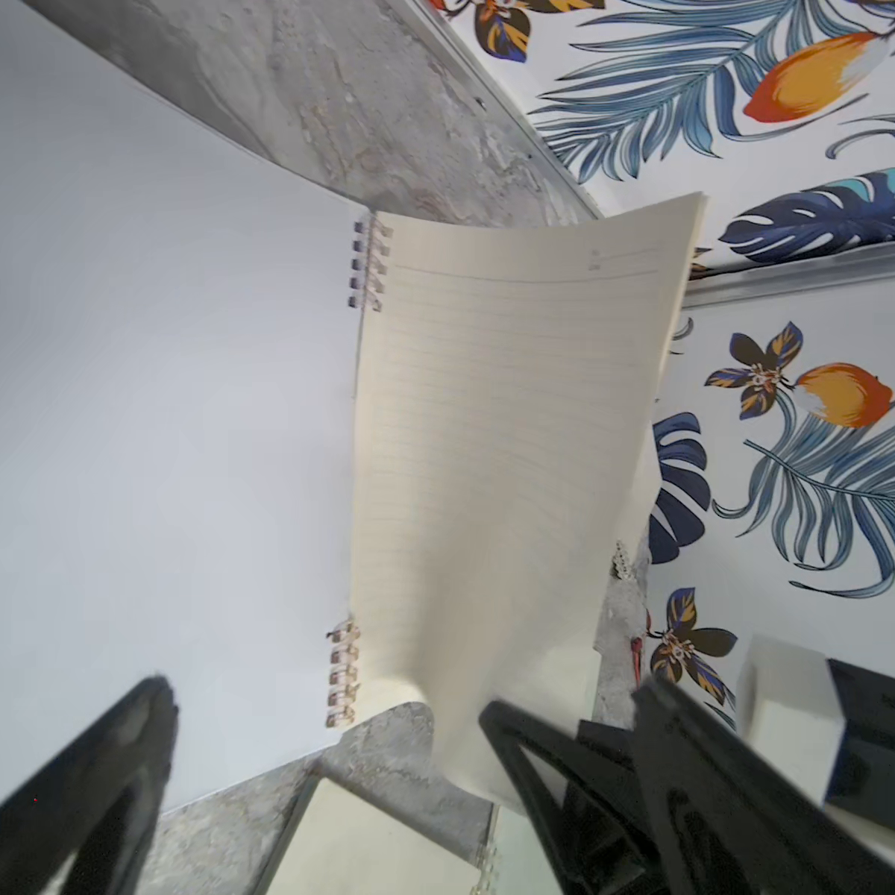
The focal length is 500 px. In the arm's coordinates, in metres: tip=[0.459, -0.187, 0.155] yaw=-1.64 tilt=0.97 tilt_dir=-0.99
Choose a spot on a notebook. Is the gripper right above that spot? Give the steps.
Notebook: at (218, 418)
Where the gripper would land: (123, 583)
Offset right in the picture ≈ 0.035 m
Offset up in the picture ≈ 0.060 m
Picture right, in the arm's axes = (cos(yaw), sin(yaw)) = (cos(-1.64), sin(-1.64)) = (-0.069, -0.998)
Picture up, in the arm's axes = (-sin(yaw), cos(yaw)) = (0.998, -0.069)
Move = offset right × picture right + offset up × picture up = 0.035 × (-0.069, -0.998) + 0.060 × (0.998, -0.069) = (0.057, -0.039) m
Target = tip + move = (0.459, -0.187) + (0.057, -0.039) = (0.516, -0.226) m
Distance to move = √(0.057² + (-0.039)²) = 0.069 m
Lined up (within 0.02 m)? 0.069 ≥ 0.02, so no
